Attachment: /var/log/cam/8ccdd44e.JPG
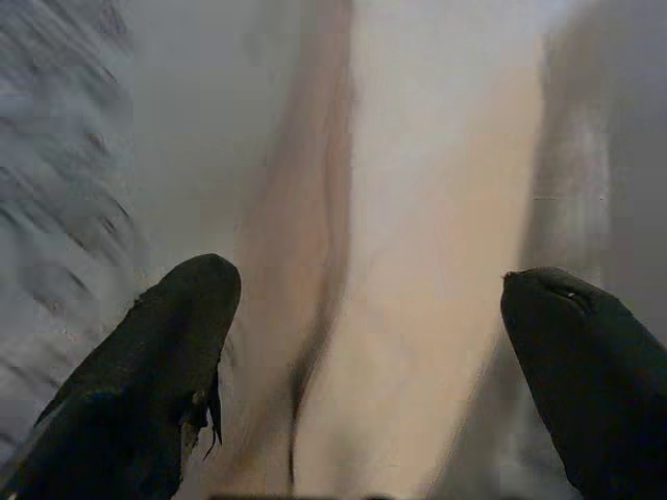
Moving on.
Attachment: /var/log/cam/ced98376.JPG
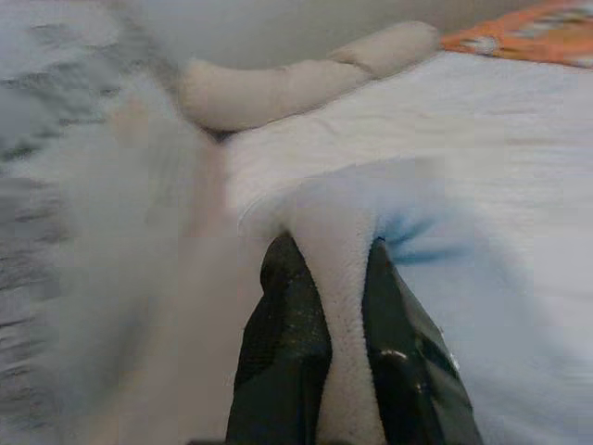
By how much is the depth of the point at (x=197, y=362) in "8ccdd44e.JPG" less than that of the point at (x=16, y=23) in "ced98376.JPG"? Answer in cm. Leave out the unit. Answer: 34.2
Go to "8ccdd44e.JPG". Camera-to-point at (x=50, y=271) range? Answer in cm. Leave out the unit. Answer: 15.5
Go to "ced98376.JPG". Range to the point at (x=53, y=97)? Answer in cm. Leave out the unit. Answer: 39.5
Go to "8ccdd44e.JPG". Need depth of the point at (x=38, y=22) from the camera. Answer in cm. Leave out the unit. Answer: 18.8
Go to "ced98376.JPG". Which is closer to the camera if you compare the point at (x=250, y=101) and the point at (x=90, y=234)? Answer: point at (x=90, y=234)
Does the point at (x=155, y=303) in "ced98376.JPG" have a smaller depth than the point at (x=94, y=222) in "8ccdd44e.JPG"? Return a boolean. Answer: false
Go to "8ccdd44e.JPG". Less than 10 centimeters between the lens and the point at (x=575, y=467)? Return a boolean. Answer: true
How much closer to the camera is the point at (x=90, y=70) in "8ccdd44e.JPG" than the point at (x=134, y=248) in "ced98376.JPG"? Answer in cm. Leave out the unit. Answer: 17.7
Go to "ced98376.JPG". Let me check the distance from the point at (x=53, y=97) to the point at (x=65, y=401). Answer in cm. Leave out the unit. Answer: 31.3
